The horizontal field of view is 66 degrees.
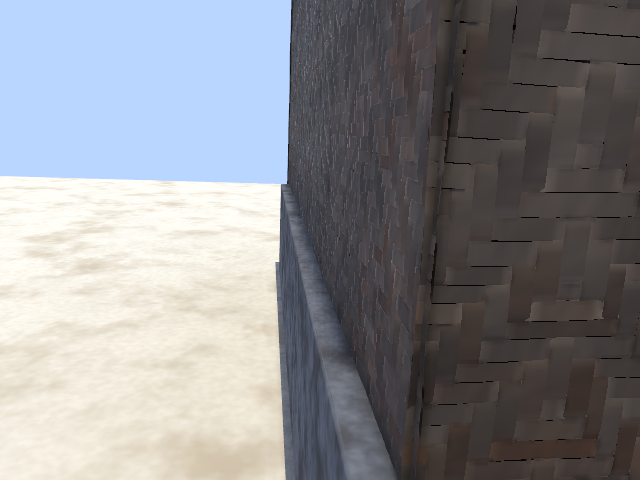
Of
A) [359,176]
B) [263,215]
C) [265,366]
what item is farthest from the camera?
[263,215]

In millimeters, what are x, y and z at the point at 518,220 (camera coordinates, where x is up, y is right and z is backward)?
(20, 200, -499)

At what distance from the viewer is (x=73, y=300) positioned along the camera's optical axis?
10.407 ft

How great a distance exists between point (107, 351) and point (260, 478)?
1.244m

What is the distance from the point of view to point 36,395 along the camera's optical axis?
2052mm

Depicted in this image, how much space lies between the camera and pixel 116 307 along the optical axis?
3.079 meters

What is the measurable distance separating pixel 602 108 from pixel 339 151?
2.428ft

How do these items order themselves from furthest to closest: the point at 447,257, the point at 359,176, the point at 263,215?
the point at 263,215 → the point at 359,176 → the point at 447,257

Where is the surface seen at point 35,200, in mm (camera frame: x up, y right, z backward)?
(572, -4121, -7173)

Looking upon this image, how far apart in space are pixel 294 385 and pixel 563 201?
1.376 m

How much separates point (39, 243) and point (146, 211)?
2.046 m

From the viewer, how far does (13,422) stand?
6.107 feet

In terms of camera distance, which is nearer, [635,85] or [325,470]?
[635,85]

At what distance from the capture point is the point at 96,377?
2.217 metres

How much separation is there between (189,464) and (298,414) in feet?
1.550

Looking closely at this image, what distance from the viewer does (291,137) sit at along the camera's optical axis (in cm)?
357.4

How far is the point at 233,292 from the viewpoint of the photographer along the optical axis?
345.1 cm

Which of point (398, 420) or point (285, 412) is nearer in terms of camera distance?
point (398, 420)

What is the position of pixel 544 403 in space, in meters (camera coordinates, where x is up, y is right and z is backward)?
(-0.182, 0.251, -0.553)

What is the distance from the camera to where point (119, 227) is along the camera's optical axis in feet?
18.055

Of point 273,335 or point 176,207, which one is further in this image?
point 176,207

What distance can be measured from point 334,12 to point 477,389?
1078 millimetres

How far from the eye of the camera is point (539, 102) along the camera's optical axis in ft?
1.560
